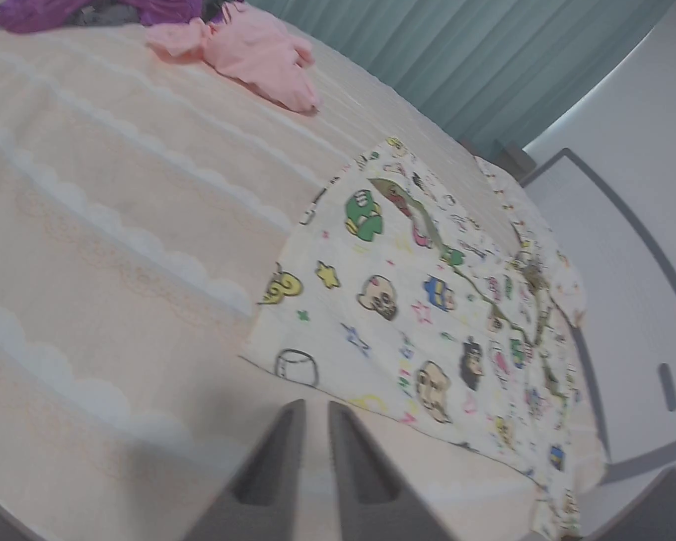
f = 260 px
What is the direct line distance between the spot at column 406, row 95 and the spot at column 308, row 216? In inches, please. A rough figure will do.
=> They're about 60 inches apart.
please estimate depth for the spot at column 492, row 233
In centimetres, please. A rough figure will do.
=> 57 centimetres or so.
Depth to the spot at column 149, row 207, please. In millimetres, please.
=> Depth: 128 millimetres.
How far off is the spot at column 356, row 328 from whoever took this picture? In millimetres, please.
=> Somewhere near 172 millimetres.
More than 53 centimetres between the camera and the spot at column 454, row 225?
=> No.
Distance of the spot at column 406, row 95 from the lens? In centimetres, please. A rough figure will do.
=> 131 centimetres.
